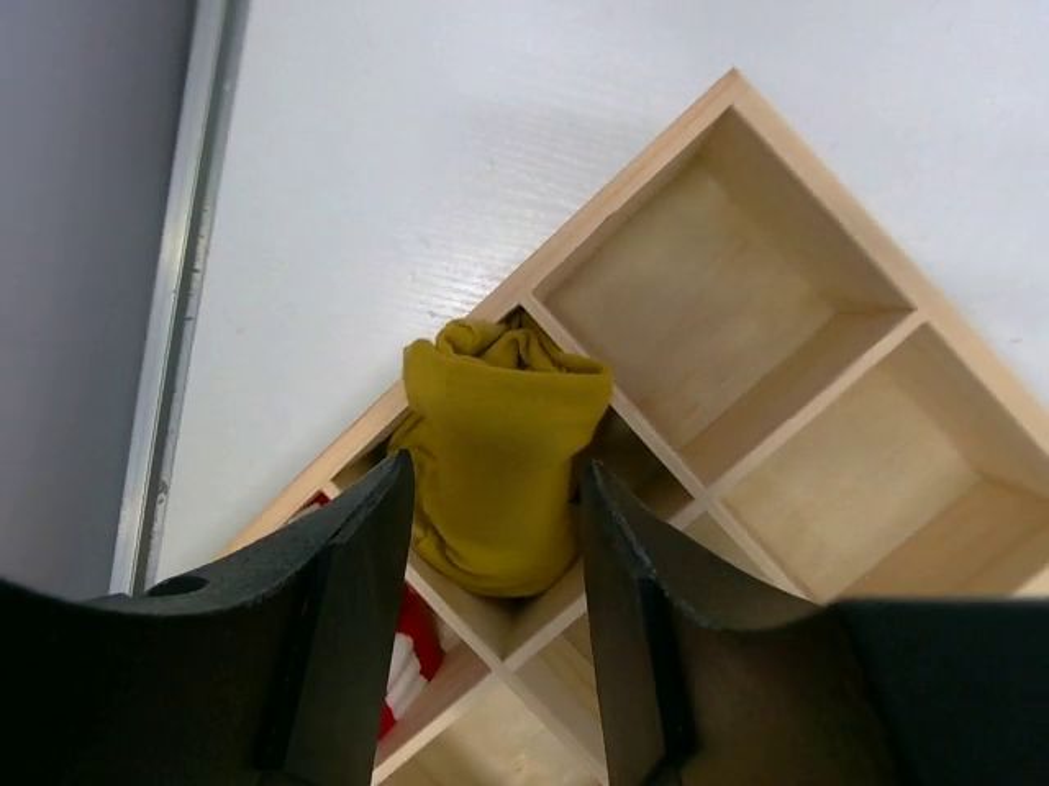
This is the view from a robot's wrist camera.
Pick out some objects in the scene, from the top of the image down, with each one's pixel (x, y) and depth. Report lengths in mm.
1. wooden compartment box: [792, 395], 184 mm
2. mustard yellow folded cloth: [497, 423], 161 mm

